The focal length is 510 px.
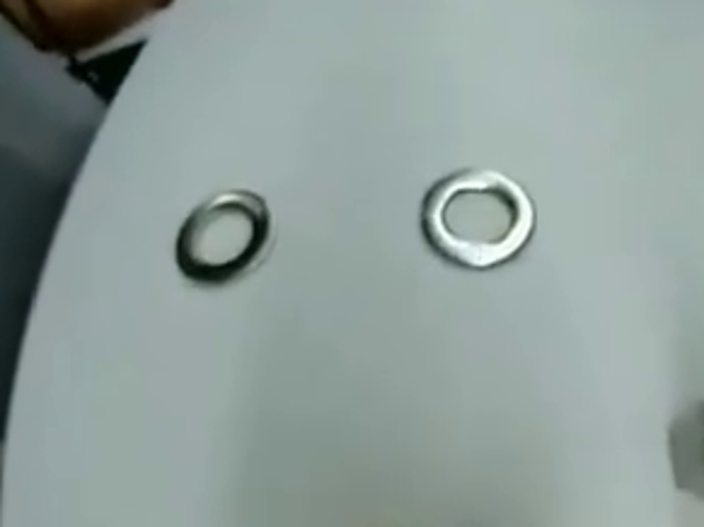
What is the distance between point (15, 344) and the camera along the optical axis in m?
0.191

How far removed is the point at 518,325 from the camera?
5.45 inches

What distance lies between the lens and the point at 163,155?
0.655ft

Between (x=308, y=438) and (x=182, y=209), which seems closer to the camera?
(x=308, y=438)

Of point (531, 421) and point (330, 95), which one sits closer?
point (531, 421)

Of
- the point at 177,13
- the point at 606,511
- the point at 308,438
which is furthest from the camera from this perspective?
the point at 177,13

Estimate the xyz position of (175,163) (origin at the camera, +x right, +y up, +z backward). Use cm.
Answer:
(-7.1, 4.1, -19.6)

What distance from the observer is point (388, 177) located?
0.563 feet

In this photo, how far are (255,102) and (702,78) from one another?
0.192 meters

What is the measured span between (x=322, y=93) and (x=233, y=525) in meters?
0.158

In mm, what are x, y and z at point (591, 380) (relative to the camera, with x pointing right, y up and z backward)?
(65, -31, -127)

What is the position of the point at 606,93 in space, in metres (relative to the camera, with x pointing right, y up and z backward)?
(0.096, 0.071, -0.178)

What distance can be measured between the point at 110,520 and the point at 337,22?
22.0 centimetres

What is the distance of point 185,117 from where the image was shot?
209 mm

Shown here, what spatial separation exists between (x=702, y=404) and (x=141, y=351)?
0.570ft

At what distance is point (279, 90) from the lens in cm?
20.4

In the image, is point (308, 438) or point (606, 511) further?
point (308, 438)

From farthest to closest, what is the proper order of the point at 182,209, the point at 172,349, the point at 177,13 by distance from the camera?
the point at 177,13
the point at 182,209
the point at 172,349

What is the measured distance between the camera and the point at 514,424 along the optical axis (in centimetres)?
12.5

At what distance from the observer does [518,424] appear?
0.410 feet

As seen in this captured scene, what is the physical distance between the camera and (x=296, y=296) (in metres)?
0.156

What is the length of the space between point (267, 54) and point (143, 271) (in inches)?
4.44

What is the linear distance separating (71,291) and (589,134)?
200mm
